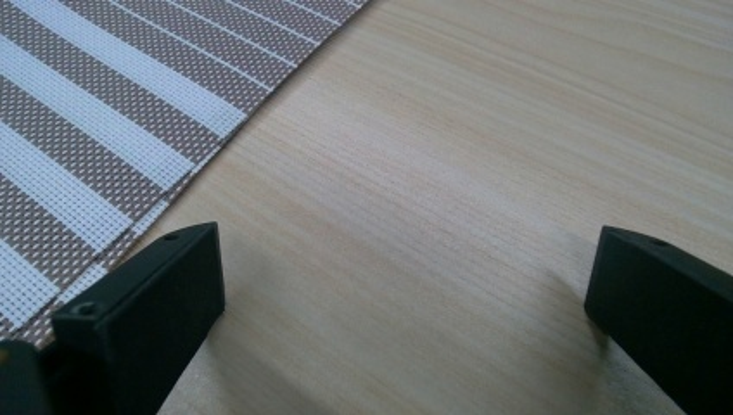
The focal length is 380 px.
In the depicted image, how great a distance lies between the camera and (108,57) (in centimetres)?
13.6

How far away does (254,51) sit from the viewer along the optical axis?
13.8 cm

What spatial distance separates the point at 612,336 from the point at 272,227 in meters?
0.087

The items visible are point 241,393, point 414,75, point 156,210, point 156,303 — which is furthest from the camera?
point 414,75

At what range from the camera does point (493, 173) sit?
4.54 inches

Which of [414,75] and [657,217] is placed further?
[414,75]

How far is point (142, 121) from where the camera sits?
0.122m

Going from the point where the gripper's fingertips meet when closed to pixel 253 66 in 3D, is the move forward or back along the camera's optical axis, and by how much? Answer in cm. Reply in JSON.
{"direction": "forward", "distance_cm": 2.2}

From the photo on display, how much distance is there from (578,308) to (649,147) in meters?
0.062

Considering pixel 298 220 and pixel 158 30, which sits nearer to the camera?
pixel 298 220

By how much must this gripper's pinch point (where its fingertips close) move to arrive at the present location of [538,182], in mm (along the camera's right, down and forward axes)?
(44, -14, 2)

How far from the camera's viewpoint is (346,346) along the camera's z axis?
92mm

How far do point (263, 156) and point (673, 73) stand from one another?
14.8cm

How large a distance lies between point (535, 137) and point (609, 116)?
0.093ft

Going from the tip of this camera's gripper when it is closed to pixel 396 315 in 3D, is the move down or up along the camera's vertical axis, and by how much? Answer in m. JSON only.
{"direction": "down", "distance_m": 0.021}

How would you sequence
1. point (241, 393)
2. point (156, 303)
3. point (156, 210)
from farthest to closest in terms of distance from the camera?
point (156, 210), point (241, 393), point (156, 303)

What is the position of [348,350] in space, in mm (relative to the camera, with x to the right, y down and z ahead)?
(-4, 35, 92)

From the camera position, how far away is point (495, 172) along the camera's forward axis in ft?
0.379

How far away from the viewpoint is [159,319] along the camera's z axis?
61 mm

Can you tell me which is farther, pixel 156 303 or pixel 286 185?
pixel 286 185

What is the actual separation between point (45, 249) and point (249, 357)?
2.53 inches

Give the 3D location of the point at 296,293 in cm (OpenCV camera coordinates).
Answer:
(-1.8, 2.2, 9.8)

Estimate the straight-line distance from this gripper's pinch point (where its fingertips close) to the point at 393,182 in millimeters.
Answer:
14

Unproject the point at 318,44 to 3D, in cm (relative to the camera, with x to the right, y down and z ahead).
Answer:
(-1.8, -6.1, 14.0)

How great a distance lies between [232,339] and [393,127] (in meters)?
0.079

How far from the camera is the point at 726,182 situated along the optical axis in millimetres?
114

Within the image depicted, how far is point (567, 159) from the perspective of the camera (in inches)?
4.64
